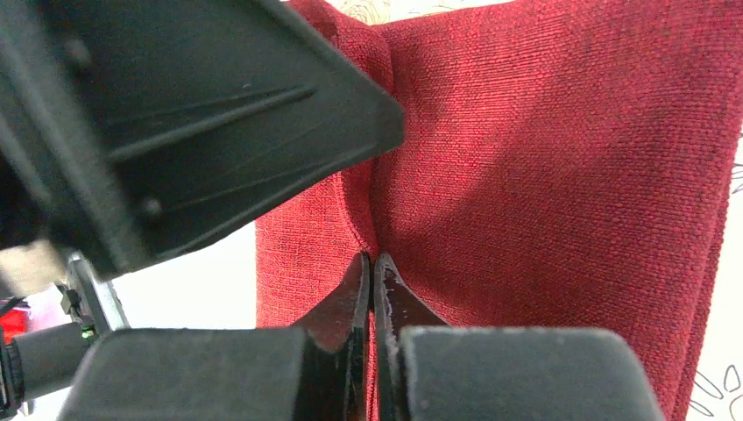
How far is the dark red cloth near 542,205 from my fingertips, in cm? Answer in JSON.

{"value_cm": 6.8}

